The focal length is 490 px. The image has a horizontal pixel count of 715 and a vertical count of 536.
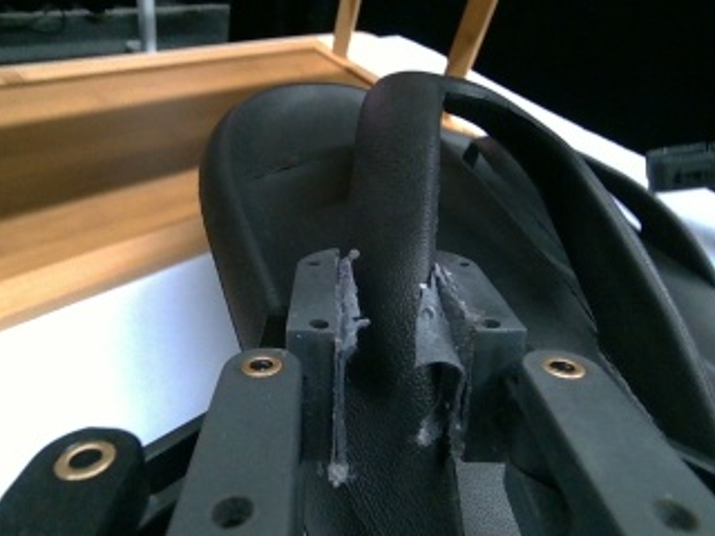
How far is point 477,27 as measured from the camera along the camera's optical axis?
15.15 inches

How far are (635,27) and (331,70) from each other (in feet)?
2.501

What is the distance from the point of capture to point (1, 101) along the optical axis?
31.5 cm

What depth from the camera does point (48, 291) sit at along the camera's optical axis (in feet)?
0.693

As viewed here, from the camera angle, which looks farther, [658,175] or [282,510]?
[658,175]

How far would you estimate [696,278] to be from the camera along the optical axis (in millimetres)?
312

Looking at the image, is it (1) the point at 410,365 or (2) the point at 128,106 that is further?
(2) the point at 128,106

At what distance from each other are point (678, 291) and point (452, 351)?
0.279 metres

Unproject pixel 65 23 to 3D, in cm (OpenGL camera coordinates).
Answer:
(-120.6, 101.2, -195.0)

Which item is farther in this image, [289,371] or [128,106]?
[128,106]

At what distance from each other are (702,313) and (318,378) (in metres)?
0.295

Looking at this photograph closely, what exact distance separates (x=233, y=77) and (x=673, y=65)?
863 millimetres

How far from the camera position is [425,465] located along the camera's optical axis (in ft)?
0.274

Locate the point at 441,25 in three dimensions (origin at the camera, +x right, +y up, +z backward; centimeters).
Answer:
(21.5, 62.5, -125.3)

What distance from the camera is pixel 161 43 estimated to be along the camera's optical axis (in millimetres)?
2027

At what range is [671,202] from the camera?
0.445m

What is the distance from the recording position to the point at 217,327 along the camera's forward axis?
0.749ft

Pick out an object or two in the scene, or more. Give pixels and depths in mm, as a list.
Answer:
- bottom shelf (12,211): 245 mm
